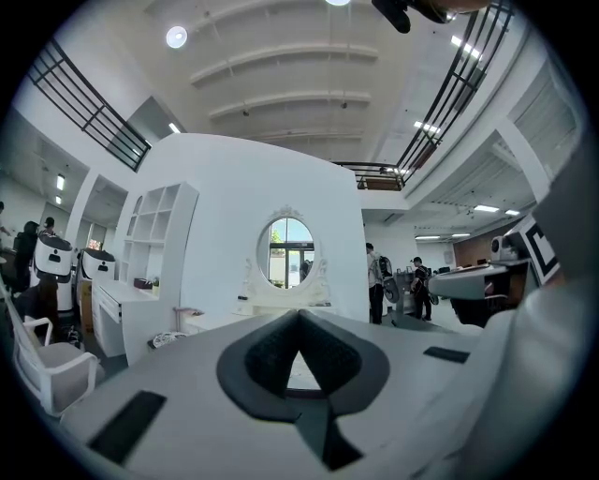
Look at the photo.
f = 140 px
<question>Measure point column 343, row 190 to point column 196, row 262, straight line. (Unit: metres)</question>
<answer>1.54 m</answer>
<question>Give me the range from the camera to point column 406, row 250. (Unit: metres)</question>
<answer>3.53 m</answer>
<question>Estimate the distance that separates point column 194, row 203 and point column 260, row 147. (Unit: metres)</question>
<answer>0.99 m</answer>
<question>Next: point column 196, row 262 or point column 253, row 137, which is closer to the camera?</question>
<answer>Point column 196, row 262</answer>
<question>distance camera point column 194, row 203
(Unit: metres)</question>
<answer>1.32 m</answer>
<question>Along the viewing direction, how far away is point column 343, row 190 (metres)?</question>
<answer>1.21 m</answer>
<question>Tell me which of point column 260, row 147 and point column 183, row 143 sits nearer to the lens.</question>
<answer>Point column 260, row 147</answer>
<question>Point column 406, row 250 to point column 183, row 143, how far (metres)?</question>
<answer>5.79 m</answer>
